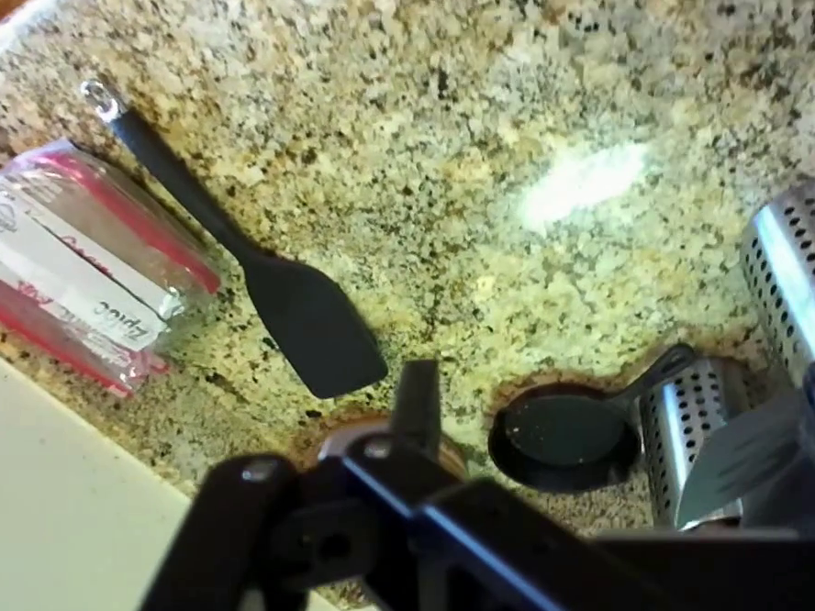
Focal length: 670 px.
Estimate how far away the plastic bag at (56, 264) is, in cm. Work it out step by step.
Physical span ≈ 15.8 cm
Edges: (17, 331), (114, 167)
Span in pixels = √((114 − 17)² + (331 − 167)²) = 191 px
Distance from the camera = focal length × physical span ÷ span in pixels = 670 × 15.8 ÷ 191 = 55.4 cm
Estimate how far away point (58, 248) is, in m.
0.53
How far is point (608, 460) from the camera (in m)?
0.74
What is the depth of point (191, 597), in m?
0.08
